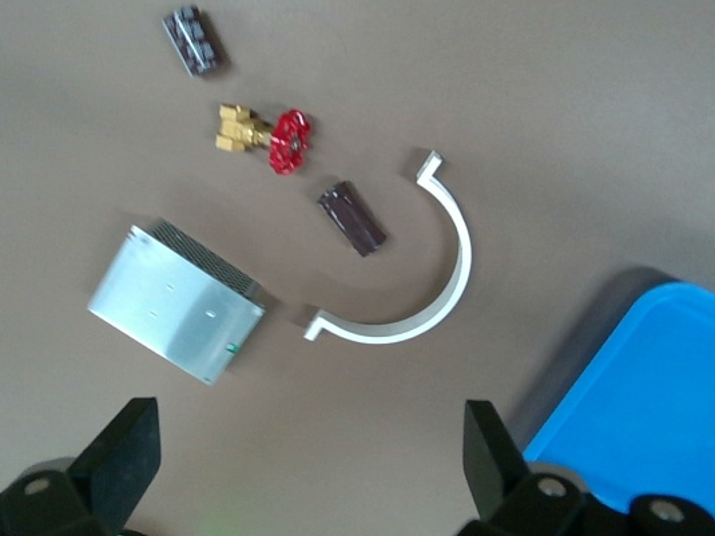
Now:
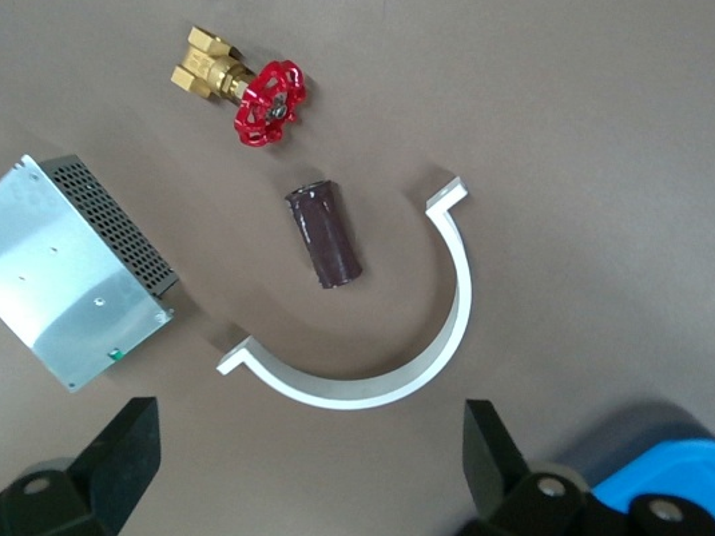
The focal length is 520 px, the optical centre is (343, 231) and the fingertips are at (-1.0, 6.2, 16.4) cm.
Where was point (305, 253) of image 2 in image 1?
[343, 237]
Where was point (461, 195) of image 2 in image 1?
[438, 163]
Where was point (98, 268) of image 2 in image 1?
[203, 290]
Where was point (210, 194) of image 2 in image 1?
[264, 216]
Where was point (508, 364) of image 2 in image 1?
[511, 274]
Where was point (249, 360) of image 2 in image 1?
[326, 325]
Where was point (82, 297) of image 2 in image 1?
[197, 314]
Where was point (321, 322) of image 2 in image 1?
[368, 283]
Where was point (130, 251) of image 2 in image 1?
[220, 273]
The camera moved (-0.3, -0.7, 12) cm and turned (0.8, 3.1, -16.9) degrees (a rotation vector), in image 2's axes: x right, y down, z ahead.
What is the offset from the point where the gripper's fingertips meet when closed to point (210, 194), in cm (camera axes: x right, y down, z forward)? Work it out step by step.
Match in image 1: (264, 216)
Lens distortion: small
Corrected for the turn = (264, 216) rotated by (-0.8, -3.1, 16.9) degrees = (242, 196)
Disparity in x = 242 − 210 = 32 px
Pixels from centre = 242 − 343 = -101 px
Depth = (focal length × move right − pixels from centre × move ahead) ÷ disparity = (520 × (-0.3) − (-101) × 12) ÷ 32 = (-156 − (-1212)) ÷ 32 = 1056 ÷ 32 = 33.0 cm
Right of the camera = (x − centre x) × depth ÷ focal length = (210 − 343) × 33.0 ÷ 520 = -8.4 cm
Down from the camera = (y − centre y) × depth ÷ focal length = (194 − 231) × 33.0 ÷ 520 = -2.3 cm
Offset = (right, down, depth) − fingertips = (-8.4, -2.3, 33.0) − (-1.0, 6.2, 16.4) = (-7.4, -8.5, 16.6) cm
Would closing now pinch that exact spot? no
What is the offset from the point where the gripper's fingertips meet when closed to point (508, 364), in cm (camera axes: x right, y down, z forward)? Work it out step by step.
Match in image 1: (511, 274)
Lens distortion: small
Corrected for the turn = (511, 274) rotated by (-0.8, -3.1, 16.9) degrees = (461, 323)
Disparity in x = 461 − 508 = -47 px
Pixels from centre = 461 − 343 = 118 px
Depth = (focal length × move right − pixels from centre × move ahead) ÷ disparity = (520 × (-0.3) − 118 × 12) ÷ (-47) = (-156 − 1416) ÷ (-47) = -1572 ÷ (-47) = 33.4 cm
Right of the camera = (x − centre x) × depth ÷ focal length = (508 − 343) × 33.4 ÷ 520 = 10.6 cm
Down from the camera = (y − centre y) × depth ÷ focal length = (364 − 231) × 33.4 ÷ 520 = 8.5 cm
Offset = (right, down, depth) − fingertips = (10.6, 8.5, 33.4) − (-1.0, 6.2, 16.4) = (11.6, 2.3, 17.0) cm
Would closing now pinch that exact spot? no
